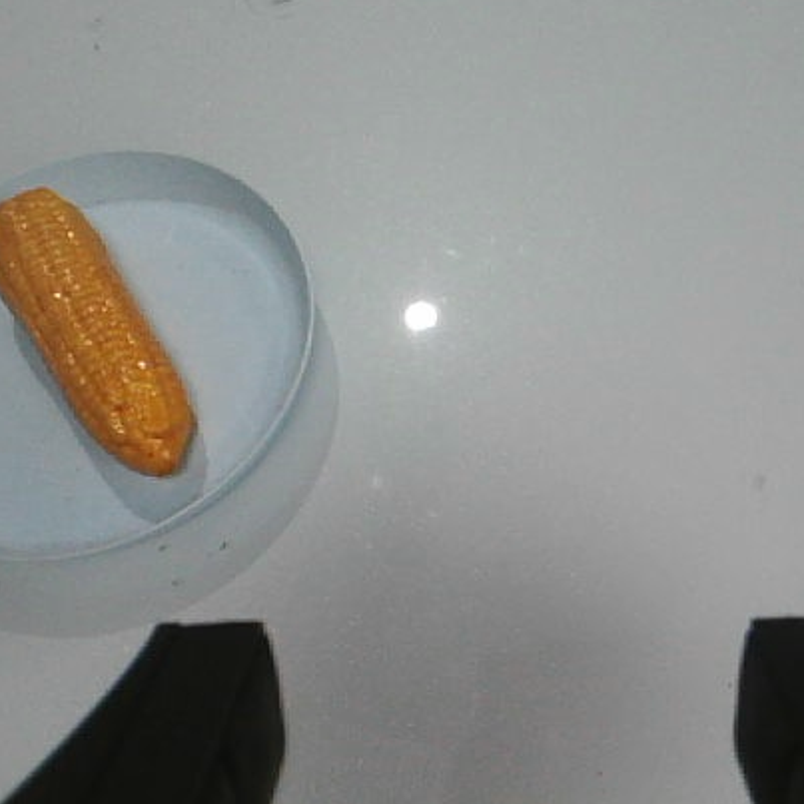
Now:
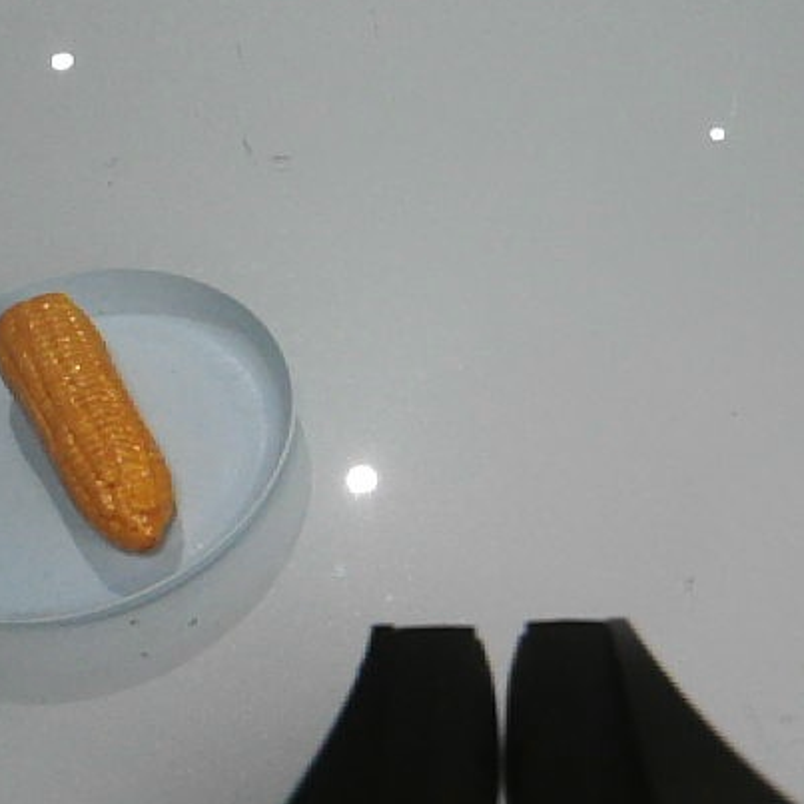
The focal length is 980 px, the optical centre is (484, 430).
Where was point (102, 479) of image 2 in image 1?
[109, 402]
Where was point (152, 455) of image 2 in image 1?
[161, 370]
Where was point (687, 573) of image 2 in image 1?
[757, 470]
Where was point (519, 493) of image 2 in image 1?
[567, 387]
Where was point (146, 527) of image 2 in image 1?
[163, 450]
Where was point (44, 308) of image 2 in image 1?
[30, 207]
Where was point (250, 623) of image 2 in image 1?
[284, 545]
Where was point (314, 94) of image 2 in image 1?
out of view
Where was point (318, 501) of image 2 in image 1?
[347, 407]
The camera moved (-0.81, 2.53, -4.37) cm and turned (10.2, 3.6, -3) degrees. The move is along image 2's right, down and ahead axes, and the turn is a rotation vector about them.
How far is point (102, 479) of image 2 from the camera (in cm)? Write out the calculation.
In image 1: (109, 402)
Lens distortion: small
Corrected for the turn = (109, 402) rotated by (-10.2, -3.6, 3) degrees = (30, 557)
Shift in y = 557 - 479 = 78 px
Pixels from centre = 557 - 430 = 127 px
Depth = (focal length × move down - pixels from centre × move ahead) / shift = (980 × 2.53 - 127 × (-4.37)) / 78 = (2479.4 - (-554.99)) / 78 = 3034.39 / 78 = 38.9 cm
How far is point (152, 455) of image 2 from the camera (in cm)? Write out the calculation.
In image 1: (161, 370)
Lens distortion: small
Corrected for the turn = (161, 370) rotated by (-10.2, -3.6, 3) degrees = (89, 527)
Shift in y = 527 - 455 = 72 px
Pixels from centre = 527 - 430 = 97 px
Depth = (focal length × move down - pixels from centre × move ahead) / shift = (980 × 2.53 - 97 × (-4.37)) / 72 = (2479.4 - (-423.89)) / 72 = 2903.29 / 72 = 40.3 cm
